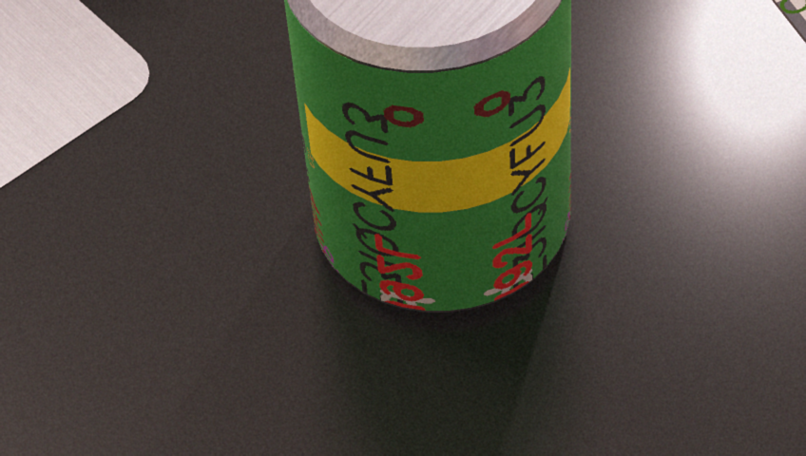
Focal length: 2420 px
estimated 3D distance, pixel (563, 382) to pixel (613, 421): 0.7 inches
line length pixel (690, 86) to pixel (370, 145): 5.6 inches
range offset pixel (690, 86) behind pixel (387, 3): 4.8 inches
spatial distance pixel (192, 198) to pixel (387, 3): 5.1 inches
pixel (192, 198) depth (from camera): 27.9 inches
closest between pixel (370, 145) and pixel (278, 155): pixel (370, 145)
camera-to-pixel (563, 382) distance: 26.1 inches
